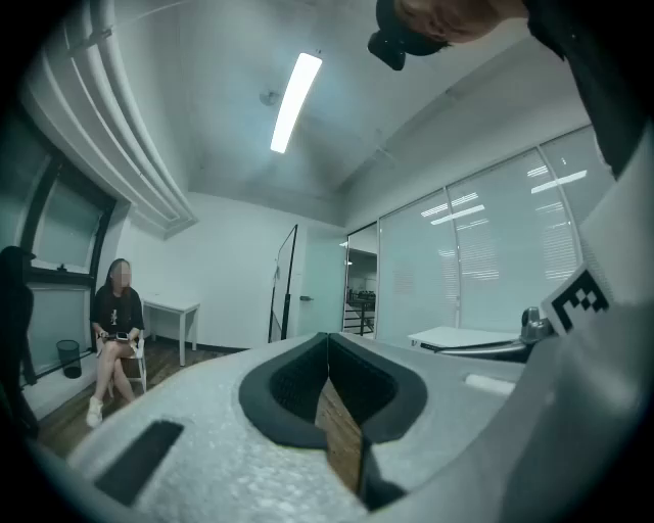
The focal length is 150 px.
pixel 217,332 distance from lens: 2.02 meters
pixel 280,182/pixel 384,241 farther from lens: Pixel 280,182
pixel 398,151 range from camera: 2.19 meters
pixel 264,195 or pixel 304,122 nearer camera: Pixel 304,122
range to pixel 435,293: 1.47 meters
d(pixel 217,332, pixel 384,241): 3.01 meters
pixel 304,122 / pixel 398,151 distance: 1.60 meters
